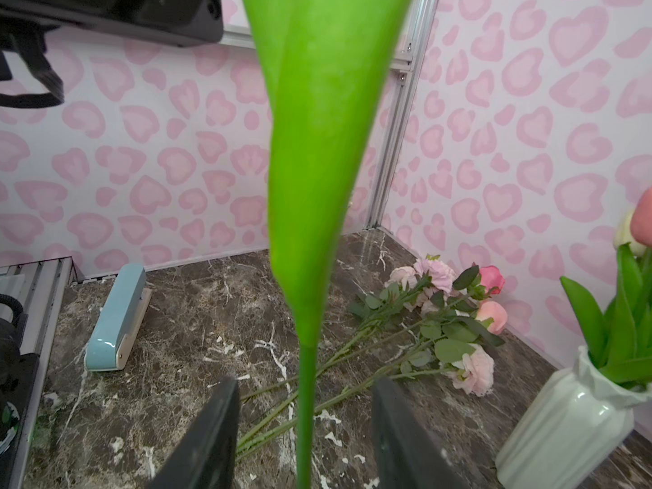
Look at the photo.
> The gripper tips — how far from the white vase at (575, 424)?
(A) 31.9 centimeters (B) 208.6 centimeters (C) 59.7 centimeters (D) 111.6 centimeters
(A)
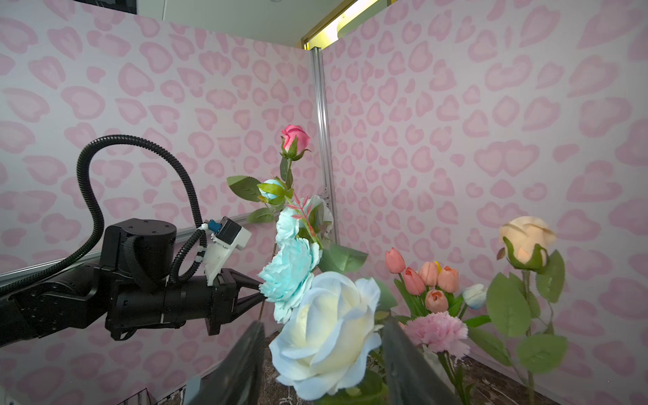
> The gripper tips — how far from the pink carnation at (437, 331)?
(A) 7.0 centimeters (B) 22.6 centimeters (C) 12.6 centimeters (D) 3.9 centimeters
(B)
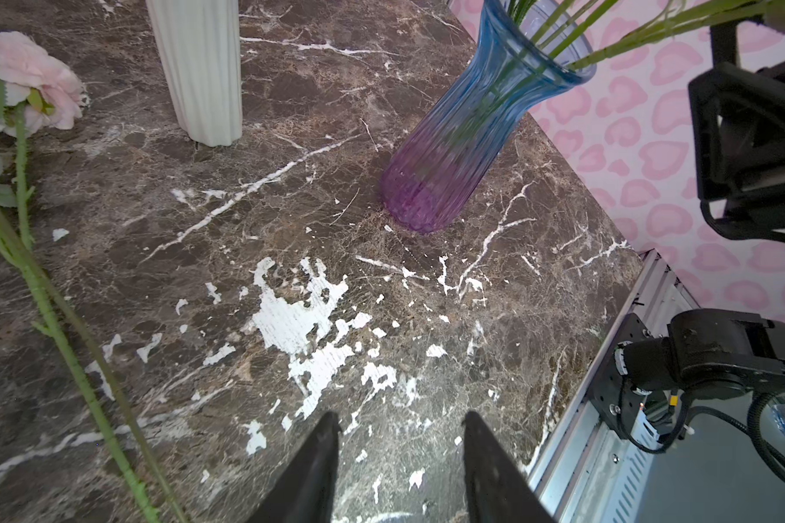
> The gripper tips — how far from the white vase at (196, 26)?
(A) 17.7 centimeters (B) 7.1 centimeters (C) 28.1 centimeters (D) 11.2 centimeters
(C)
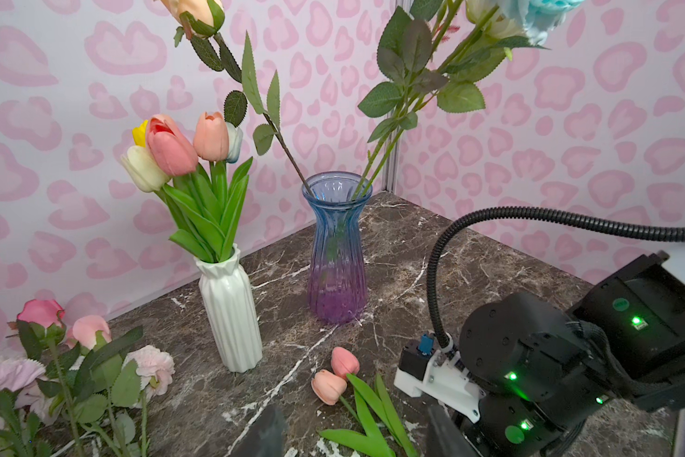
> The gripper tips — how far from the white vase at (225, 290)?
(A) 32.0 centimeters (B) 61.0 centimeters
(A)
